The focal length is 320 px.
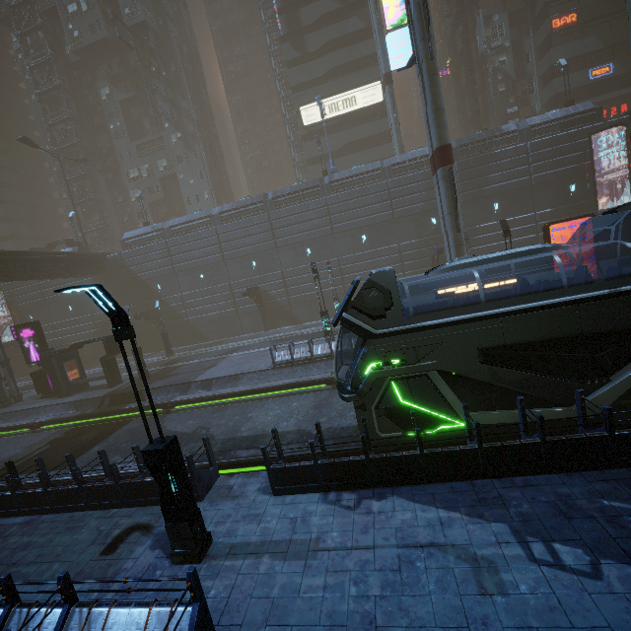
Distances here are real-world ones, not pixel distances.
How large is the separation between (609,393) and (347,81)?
146ft

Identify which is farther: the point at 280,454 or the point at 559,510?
the point at 280,454

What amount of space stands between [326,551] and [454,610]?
224 cm

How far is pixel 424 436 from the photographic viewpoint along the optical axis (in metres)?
8.72

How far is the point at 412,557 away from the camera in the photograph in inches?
212

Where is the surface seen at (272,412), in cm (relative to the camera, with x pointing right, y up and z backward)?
(-208, -471, -1530)

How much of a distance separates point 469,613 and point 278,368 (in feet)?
50.1

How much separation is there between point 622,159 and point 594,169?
2.47 m

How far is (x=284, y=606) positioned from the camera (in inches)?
198

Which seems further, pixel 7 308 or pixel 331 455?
pixel 7 308

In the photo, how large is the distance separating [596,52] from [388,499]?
50.1 m

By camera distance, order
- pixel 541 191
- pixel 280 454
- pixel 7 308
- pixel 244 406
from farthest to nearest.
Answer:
1. pixel 7 308
2. pixel 541 191
3. pixel 244 406
4. pixel 280 454

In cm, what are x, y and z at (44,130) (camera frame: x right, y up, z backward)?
(-4278, 2922, -4988)

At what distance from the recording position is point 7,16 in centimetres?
4631

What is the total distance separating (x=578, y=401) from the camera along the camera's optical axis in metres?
7.01

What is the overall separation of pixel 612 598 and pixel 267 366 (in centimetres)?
1700

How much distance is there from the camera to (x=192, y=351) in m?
31.6

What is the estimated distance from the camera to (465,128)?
42219 millimetres

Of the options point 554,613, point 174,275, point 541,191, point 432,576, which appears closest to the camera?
point 554,613

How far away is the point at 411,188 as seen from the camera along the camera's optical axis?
96.6 ft

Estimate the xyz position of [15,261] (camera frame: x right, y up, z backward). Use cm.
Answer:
(-2545, 456, -2675)

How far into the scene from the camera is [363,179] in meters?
30.4
